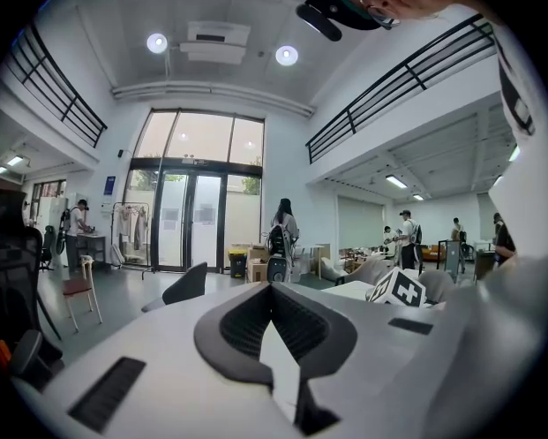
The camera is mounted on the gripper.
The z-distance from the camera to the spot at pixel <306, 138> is 377cm.
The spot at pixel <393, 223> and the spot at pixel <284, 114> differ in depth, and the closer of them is the spot at pixel <284, 114>.
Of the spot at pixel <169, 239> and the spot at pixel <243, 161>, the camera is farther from the spot at pixel <243, 161>.
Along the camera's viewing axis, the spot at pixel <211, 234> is 296cm out.
